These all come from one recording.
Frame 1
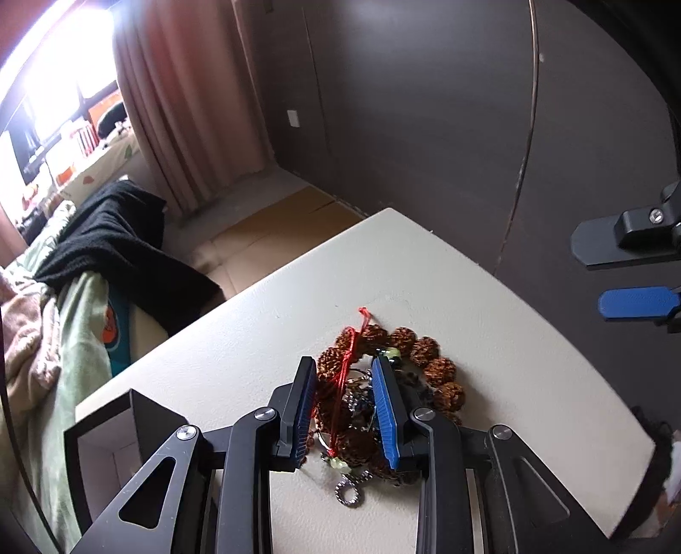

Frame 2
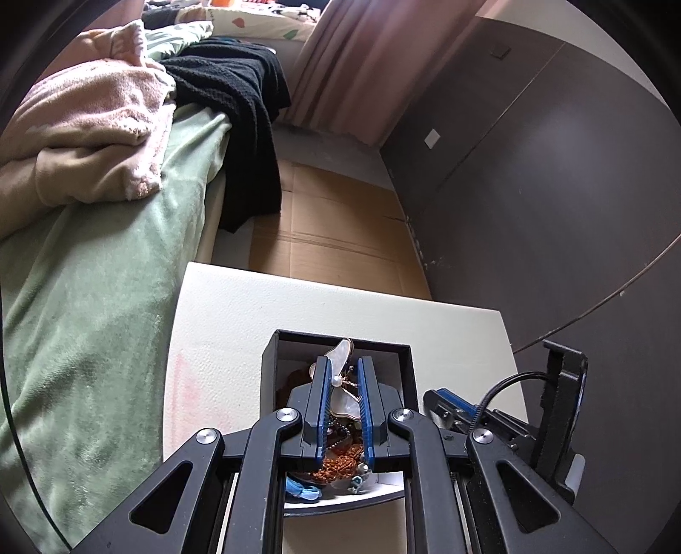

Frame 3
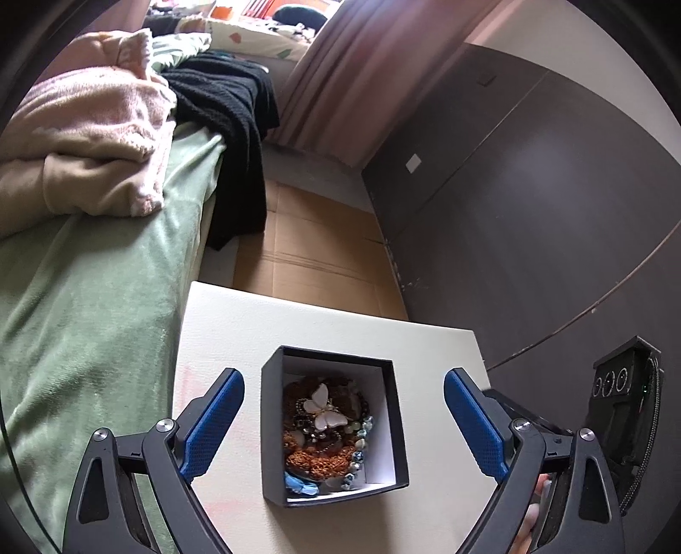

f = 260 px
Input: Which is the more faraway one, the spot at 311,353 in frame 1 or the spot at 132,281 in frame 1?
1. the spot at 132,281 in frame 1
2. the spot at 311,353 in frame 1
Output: 1. the spot at 132,281 in frame 1
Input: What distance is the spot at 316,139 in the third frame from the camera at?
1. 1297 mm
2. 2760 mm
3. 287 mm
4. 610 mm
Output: 1. 1297 mm
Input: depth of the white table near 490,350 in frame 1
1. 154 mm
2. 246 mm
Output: 1. 154 mm
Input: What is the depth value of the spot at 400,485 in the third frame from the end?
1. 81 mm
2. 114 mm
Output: 2. 114 mm
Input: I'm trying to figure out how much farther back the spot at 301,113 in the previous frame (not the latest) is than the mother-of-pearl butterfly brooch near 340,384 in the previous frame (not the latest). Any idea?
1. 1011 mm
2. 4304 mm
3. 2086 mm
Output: 1. 1011 mm
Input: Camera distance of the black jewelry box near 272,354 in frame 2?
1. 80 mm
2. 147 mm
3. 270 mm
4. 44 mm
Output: 2. 147 mm
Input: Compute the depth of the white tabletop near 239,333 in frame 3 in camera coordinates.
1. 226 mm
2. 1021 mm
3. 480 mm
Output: 1. 226 mm
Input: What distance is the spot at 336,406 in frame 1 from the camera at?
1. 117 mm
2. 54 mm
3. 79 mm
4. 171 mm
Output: 1. 117 mm
